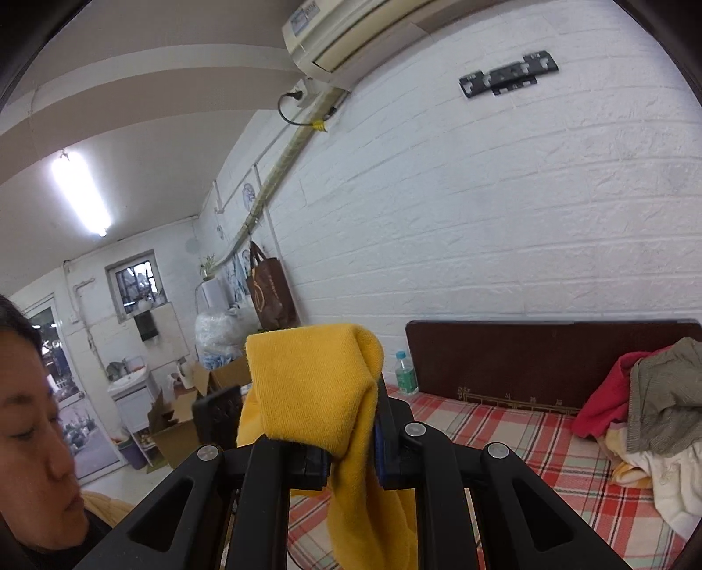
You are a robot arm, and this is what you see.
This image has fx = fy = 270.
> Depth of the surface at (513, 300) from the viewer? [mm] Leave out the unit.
557
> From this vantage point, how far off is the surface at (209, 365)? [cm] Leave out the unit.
136.0
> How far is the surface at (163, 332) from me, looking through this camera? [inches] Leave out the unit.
80.2
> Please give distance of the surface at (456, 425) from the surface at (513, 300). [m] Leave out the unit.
0.352
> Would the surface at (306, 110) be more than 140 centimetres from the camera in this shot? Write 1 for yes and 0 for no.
0
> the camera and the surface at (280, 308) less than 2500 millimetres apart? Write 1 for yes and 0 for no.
1
